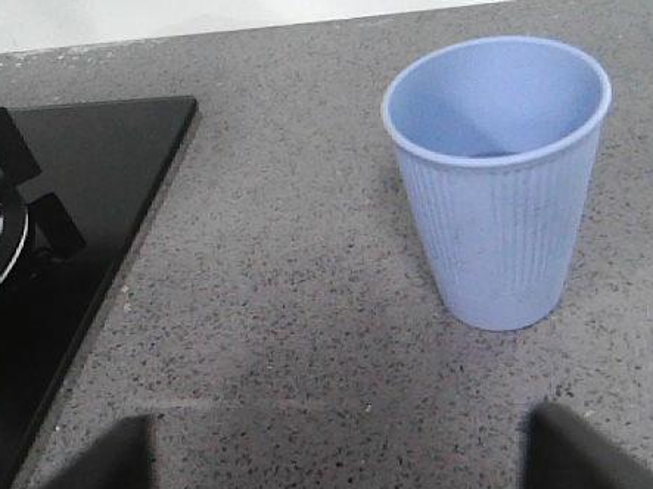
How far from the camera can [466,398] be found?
300 mm

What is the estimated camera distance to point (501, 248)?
277 mm

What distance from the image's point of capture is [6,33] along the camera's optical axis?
62.8cm

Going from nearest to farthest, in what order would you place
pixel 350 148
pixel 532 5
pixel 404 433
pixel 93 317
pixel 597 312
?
pixel 404 433, pixel 597 312, pixel 93 317, pixel 350 148, pixel 532 5

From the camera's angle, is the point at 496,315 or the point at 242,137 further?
the point at 242,137

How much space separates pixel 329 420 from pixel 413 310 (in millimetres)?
69

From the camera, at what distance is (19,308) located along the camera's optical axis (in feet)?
1.267

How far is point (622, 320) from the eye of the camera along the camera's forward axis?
313 mm

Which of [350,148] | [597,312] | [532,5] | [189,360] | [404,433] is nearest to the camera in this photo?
[404,433]

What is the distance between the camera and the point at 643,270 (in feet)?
1.084

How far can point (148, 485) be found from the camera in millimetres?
234

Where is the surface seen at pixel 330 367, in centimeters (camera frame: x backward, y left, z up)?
(-32.5, -0.2, -5.6)

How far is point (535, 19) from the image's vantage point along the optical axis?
500mm

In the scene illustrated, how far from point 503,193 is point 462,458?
0.347 ft

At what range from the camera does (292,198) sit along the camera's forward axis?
1.378ft

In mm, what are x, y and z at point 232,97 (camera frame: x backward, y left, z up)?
(-510, 66, 102)

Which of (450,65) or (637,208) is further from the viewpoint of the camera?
(637,208)

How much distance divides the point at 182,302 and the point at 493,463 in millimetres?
179

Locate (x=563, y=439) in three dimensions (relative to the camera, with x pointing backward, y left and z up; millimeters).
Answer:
(-113, -38, -31)

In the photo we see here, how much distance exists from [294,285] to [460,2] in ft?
0.938

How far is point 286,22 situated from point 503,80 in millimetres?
308

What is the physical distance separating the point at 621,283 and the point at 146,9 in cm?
43.1

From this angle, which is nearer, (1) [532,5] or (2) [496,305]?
(2) [496,305]
